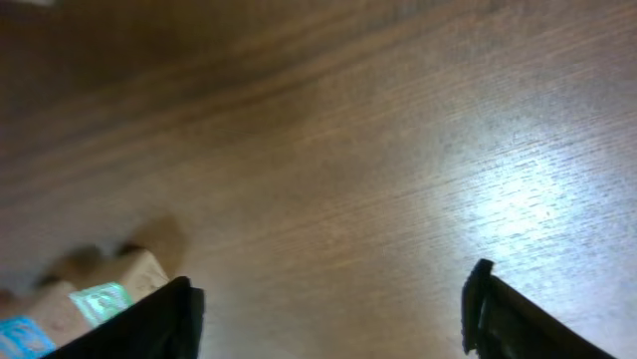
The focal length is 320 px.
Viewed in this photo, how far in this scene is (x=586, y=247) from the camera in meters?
0.185

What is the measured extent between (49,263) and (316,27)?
0.690 feet

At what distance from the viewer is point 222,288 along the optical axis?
0.659ft

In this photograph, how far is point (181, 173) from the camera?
17.3cm

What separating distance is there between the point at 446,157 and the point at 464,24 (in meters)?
0.062

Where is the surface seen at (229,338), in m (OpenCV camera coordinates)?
(-0.058, 0.108, 0.216)

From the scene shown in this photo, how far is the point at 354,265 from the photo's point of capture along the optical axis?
192mm

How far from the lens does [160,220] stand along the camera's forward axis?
18.4cm

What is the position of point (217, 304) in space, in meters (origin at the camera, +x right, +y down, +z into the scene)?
(-0.063, 0.081, 0.206)

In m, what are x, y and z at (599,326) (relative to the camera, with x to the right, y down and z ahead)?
(0.182, 0.095, 0.205)

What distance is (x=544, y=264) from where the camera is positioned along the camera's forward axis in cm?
18.9

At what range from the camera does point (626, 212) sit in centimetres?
17.6

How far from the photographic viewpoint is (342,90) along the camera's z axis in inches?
6.14

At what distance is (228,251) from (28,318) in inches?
4.43

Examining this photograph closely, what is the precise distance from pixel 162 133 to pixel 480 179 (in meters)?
0.168

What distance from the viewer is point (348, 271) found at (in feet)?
0.637

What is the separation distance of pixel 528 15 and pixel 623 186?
0.108 meters

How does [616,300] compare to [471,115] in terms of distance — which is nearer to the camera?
[471,115]

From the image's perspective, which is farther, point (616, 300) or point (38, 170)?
point (616, 300)

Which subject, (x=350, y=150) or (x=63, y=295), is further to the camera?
(x=63, y=295)

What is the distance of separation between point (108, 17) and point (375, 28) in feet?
0.401
